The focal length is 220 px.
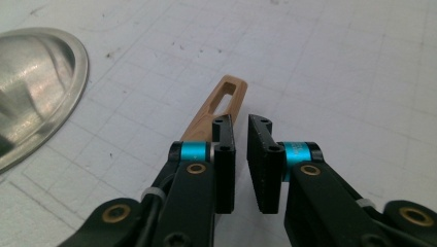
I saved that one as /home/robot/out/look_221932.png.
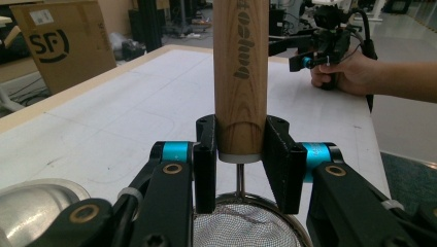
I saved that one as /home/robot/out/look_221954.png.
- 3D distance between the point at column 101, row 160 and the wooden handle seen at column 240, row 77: 25.6 centimetres
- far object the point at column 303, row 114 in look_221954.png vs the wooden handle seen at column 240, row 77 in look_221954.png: the point at column 303, row 114 in look_221954.png
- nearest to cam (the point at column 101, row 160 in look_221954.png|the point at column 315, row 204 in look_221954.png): the point at column 315, row 204 in look_221954.png
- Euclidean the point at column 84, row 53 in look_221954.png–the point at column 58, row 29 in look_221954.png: 22.2 centimetres
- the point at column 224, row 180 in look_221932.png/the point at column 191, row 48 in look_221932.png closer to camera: the point at column 224, row 180 in look_221932.png
